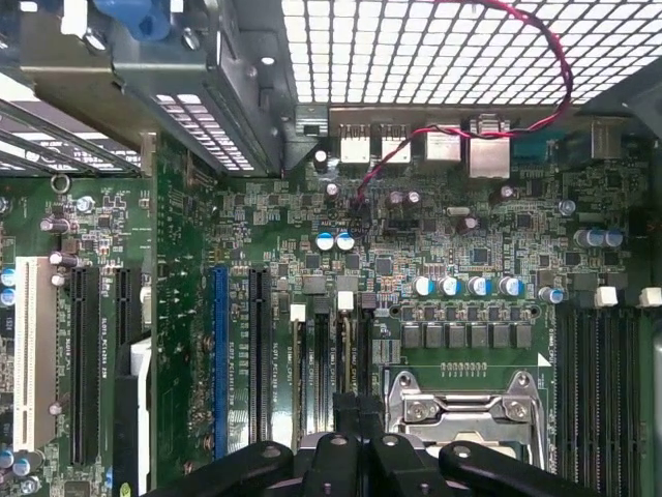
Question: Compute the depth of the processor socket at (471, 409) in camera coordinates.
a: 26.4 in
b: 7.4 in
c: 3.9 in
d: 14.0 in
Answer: b

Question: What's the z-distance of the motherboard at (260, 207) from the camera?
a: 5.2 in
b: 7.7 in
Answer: b

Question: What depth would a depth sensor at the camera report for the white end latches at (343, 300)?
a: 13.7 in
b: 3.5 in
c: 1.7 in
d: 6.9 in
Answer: d

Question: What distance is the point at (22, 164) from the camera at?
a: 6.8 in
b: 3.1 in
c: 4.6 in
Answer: a

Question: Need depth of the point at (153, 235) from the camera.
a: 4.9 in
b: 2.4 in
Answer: a

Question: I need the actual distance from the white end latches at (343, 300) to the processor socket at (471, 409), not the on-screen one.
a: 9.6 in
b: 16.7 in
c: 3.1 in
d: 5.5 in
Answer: c

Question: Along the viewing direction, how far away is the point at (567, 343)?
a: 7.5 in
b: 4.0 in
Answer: a

